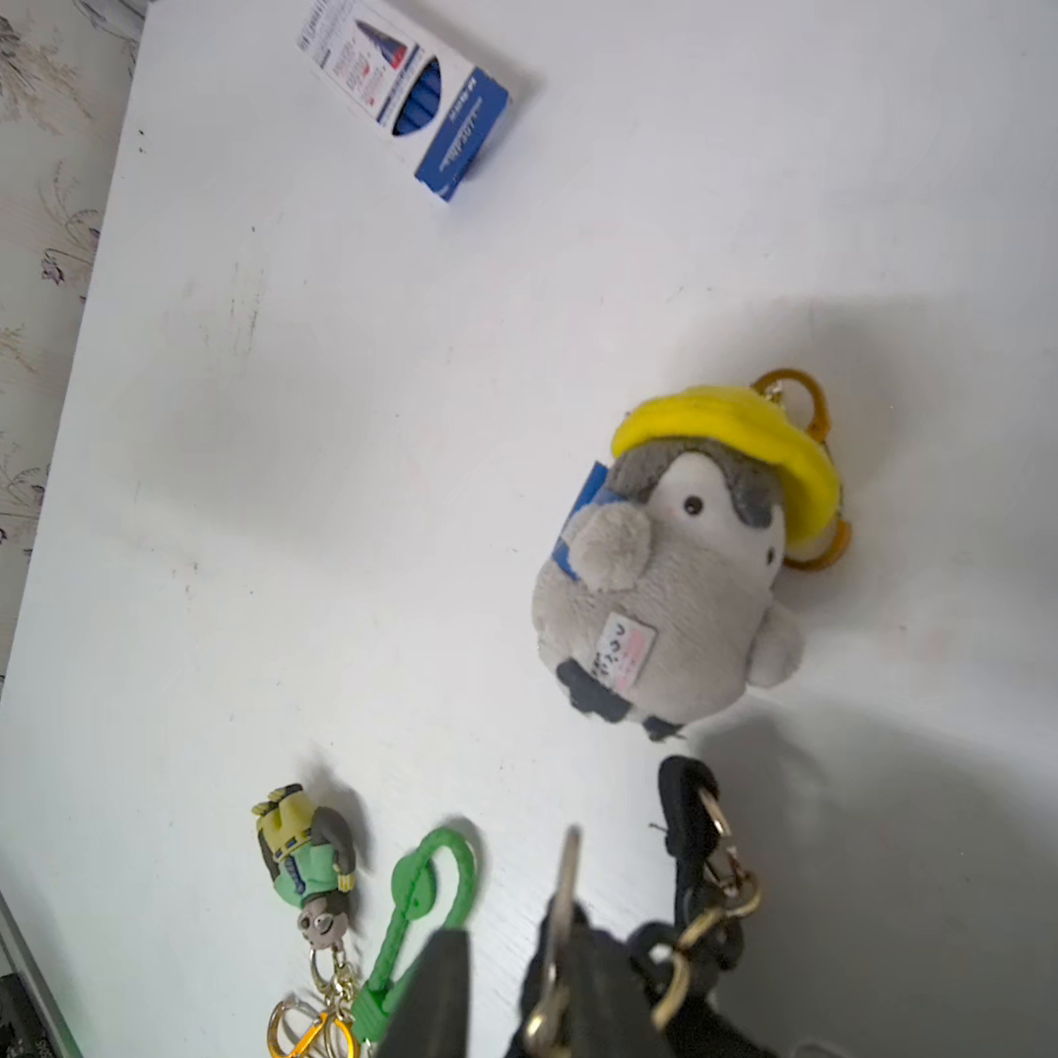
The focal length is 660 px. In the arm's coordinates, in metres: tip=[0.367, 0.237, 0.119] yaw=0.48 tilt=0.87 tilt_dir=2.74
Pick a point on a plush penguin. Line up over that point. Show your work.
Plush penguin: pixel (672, 584)
Spot straight below the gripper: (754, 844)
Error right in the image ≈ 0.005 m (measured in the arm's xy plane; from this camera angle, the point appears left of the landing spot)
Error up in the image ≈ 0.058 m
Image right, in the arm's axes = (cos(yaw), sin(yaw)) = (cos(0.48), sin(0.48)) = (0.887, 0.462)
Image up, in the arm's axes = (-sin(yaw), cos(yaw)) = (-0.462, 0.887)
Move = error right × image right + error up × image up = 0.005 × (0.887, 0.462) + 0.058 × (-0.462, 0.887) = (-0.022, 0.054) m
Target = tip + move = (0.367, 0.237) + (-0.022, 0.054) = (0.345, 0.291) m
Length of the move = √((-0.022)² + 0.054²) = 0.058 m
Already lined up (within 0.02 m)? 0.058 ≥ 0.02, so no
